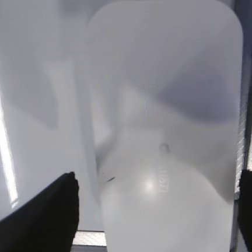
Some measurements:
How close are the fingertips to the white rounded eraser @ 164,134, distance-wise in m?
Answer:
0.023
